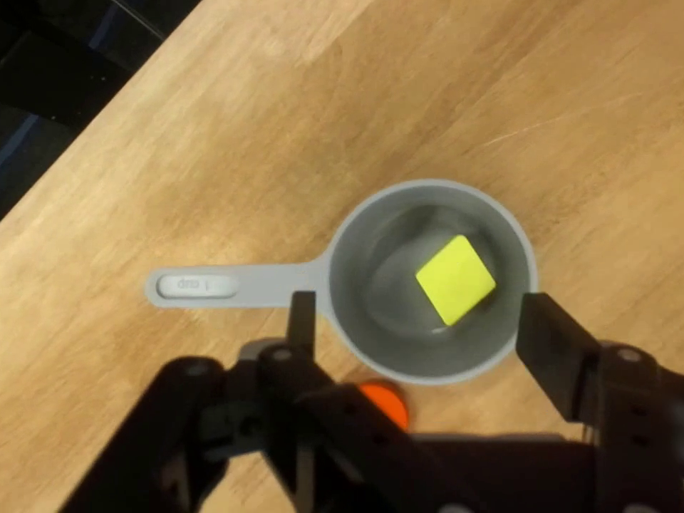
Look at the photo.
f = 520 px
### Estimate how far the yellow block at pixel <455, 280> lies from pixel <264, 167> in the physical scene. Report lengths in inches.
Looks like 4.8 inches.

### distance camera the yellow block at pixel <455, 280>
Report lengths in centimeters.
Roughly 23.6 centimeters.

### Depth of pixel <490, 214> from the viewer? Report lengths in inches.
Close to 8.7 inches.

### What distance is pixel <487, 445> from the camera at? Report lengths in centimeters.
9.6 centimeters.

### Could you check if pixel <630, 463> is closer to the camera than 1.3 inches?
No.

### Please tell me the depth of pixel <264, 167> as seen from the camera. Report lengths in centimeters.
Depth: 28.5 centimeters.

